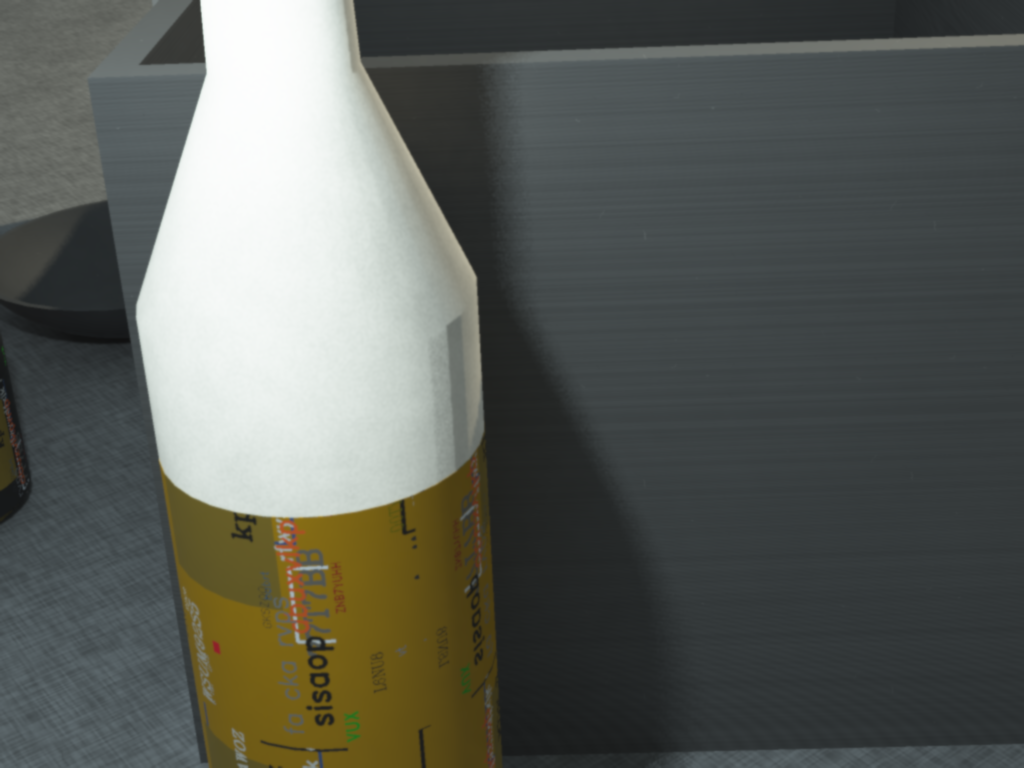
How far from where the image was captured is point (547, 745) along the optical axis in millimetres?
482

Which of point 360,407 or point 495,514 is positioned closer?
point 360,407

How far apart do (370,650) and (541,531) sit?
0.108 m

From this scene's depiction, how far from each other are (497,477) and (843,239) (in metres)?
0.116

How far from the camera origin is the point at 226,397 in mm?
319

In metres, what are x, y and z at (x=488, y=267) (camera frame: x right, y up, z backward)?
(-0.006, 0.031, -0.409)

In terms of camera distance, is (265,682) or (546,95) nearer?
(265,682)

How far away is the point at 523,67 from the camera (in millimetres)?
385

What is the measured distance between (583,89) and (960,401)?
13.7cm

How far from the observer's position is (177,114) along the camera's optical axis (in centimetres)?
39.1

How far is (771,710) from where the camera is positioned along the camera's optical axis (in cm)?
47.5

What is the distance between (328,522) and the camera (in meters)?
0.330

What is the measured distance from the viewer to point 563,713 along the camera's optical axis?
1.561ft

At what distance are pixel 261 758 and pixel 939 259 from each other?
0.703 ft

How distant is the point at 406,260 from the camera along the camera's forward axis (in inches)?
12.67

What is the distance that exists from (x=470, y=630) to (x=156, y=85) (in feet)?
0.514

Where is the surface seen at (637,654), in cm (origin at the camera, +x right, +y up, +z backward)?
(3.8, -8.2, -46.6)

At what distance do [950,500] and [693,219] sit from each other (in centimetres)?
11.5

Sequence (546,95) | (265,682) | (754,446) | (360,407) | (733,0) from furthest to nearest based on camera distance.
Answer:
(733,0) → (754,446) → (546,95) → (265,682) → (360,407)

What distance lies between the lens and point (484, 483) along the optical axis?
363 millimetres

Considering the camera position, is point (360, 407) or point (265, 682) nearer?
point (360, 407)

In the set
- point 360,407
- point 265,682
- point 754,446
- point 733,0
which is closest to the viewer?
point 360,407

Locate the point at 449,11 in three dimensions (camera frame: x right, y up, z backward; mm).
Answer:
(-31, 185, -768)
